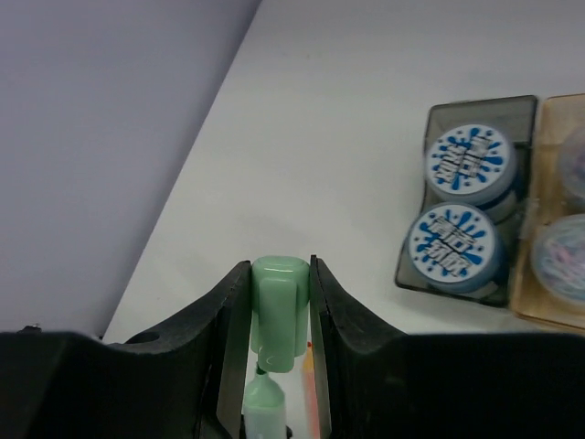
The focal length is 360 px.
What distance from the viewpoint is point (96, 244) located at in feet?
1.958

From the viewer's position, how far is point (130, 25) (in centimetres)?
53.4

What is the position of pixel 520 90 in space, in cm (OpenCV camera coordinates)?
(21.1, -12.3, 33.4)

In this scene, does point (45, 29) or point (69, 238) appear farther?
point (69, 238)

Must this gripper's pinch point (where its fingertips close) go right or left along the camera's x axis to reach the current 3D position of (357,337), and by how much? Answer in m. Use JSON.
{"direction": "right", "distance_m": 0.018}

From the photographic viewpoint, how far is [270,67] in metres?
0.576

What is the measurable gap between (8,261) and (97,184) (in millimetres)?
162

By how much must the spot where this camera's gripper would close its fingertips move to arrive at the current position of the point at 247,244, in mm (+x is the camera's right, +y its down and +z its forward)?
(-57, 10, 329)

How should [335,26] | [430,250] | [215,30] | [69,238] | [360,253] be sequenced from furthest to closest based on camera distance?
[215,30], [69,238], [335,26], [360,253], [430,250]

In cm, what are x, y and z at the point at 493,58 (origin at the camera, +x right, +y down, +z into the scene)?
(20.0, -16.5, 36.0)

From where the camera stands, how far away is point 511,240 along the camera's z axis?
262mm

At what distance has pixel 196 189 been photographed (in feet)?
1.928

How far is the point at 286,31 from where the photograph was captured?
1.912 ft

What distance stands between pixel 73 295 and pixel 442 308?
57.3 cm

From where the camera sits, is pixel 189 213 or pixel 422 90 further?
pixel 189 213

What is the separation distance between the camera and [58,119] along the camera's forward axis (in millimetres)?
507

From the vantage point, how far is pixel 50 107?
19.55 inches

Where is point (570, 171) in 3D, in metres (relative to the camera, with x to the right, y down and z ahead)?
(0.188, -0.035, 0.243)

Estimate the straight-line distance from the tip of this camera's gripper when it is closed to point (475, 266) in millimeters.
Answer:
157

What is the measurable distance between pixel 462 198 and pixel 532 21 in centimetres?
22.6

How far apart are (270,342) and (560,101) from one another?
0.260 metres

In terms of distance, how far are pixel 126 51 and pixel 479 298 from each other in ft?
1.882

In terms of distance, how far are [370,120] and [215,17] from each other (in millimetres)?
382

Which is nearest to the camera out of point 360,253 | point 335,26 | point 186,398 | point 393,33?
point 186,398

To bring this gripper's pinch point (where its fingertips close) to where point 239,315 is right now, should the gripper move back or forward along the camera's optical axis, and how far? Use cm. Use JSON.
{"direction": "back", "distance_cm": 4.5}

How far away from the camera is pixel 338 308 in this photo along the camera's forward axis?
9.3 centimetres
